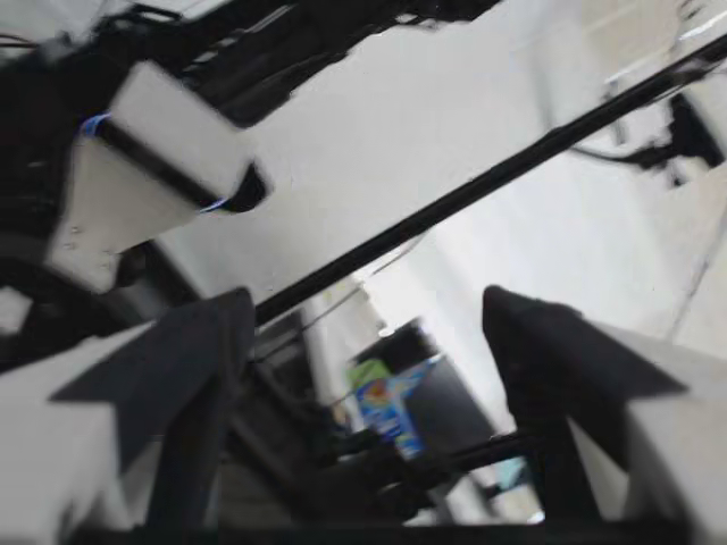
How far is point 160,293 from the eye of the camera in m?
0.754

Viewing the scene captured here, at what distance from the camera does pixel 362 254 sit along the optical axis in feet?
2.764

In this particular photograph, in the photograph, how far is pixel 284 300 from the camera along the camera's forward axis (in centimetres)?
84.0
